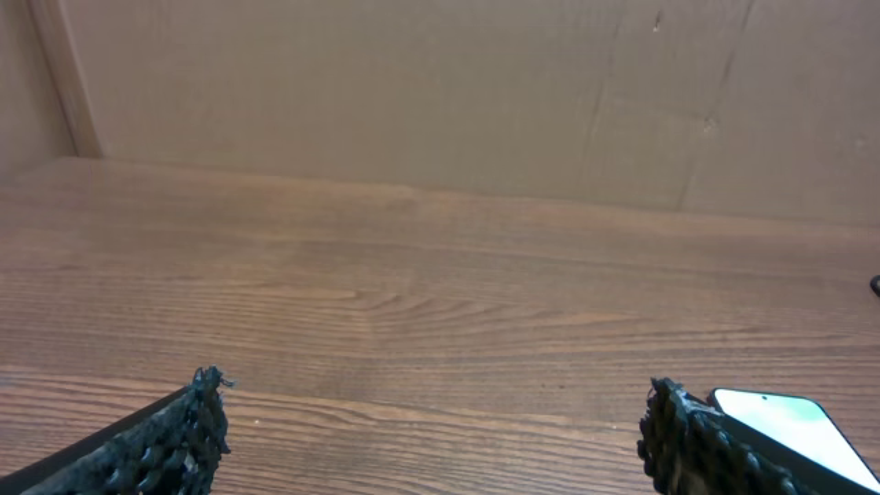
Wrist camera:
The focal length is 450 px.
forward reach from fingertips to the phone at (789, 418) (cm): 15
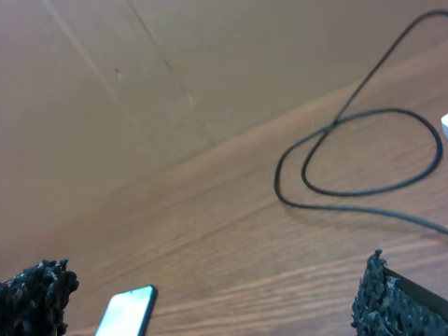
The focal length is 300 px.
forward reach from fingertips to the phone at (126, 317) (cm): 18
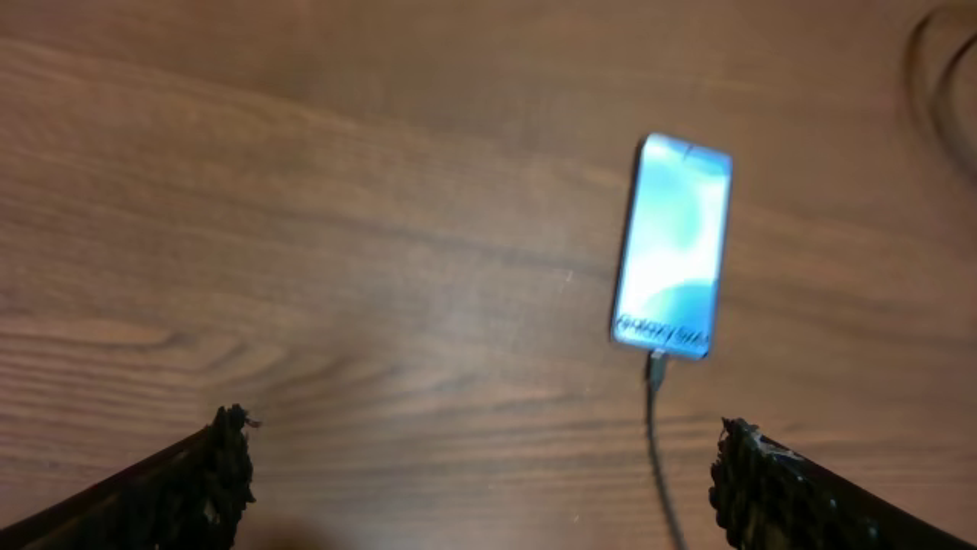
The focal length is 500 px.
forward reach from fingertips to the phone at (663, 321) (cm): 23
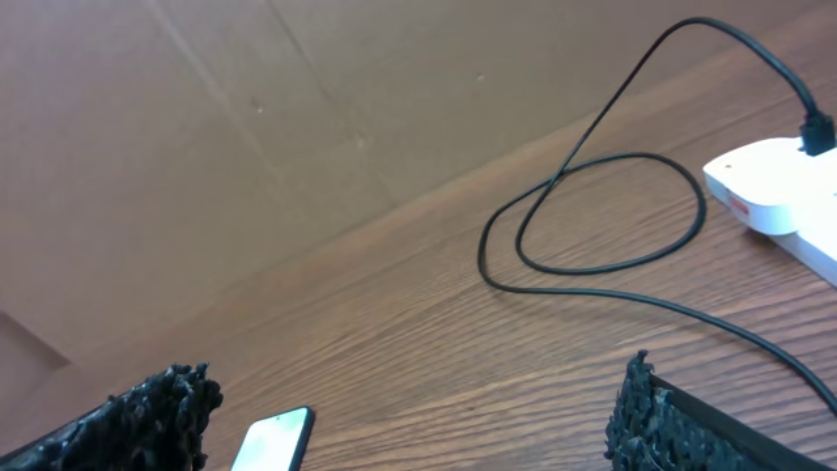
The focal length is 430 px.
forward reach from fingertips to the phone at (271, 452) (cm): 17
